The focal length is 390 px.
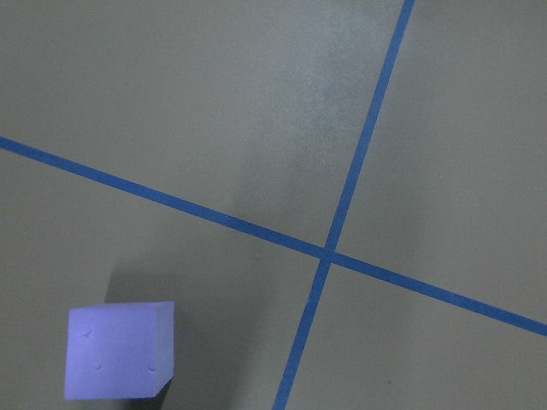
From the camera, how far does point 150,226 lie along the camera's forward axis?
351 millimetres

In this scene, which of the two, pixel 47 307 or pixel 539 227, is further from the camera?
pixel 539 227

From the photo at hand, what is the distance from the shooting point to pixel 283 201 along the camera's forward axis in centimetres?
35.9

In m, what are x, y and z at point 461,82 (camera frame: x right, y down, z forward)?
(0.185, -0.119, 0.387)

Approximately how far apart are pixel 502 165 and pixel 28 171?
0.44 meters

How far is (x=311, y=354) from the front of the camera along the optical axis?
0.34m

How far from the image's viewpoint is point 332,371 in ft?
1.09

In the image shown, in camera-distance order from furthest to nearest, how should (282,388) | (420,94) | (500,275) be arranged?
1. (420,94)
2. (500,275)
3. (282,388)

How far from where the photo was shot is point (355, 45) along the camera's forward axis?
39.0 cm

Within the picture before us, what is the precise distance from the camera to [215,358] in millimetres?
332

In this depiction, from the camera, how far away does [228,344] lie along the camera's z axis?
334 millimetres

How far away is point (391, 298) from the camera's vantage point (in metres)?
0.35

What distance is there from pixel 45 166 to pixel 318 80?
266 millimetres

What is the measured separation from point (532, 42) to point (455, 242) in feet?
0.74

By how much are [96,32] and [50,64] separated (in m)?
0.05

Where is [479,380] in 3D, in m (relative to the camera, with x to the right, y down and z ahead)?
(0.176, 0.151, 0.336)

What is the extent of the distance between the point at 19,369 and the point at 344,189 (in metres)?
0.32

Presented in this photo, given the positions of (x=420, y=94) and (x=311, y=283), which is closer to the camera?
(x=311, y=283)

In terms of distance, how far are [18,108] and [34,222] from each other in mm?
110

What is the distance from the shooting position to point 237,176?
362mm

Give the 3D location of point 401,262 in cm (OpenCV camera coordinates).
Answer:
(11.4, 5.3, 35.2)

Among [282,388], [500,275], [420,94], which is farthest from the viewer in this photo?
[420,94]

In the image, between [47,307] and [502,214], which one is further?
[502,214]
